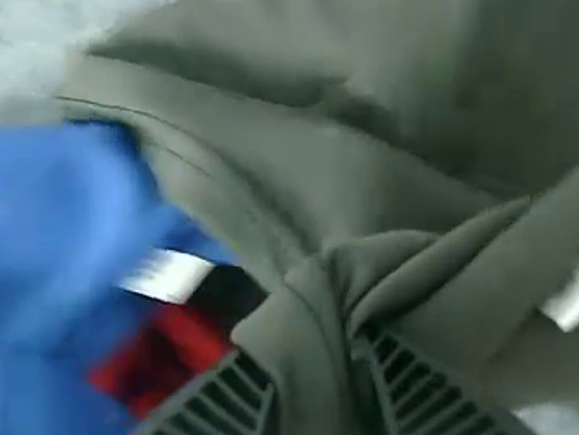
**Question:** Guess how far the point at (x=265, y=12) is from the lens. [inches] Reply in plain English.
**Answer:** About 8.6 inches from the camera.

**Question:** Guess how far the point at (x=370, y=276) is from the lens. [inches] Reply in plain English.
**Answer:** About 5.0 inches from the camera.

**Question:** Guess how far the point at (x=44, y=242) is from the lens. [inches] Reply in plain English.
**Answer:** About 7.6 inches from the camera.

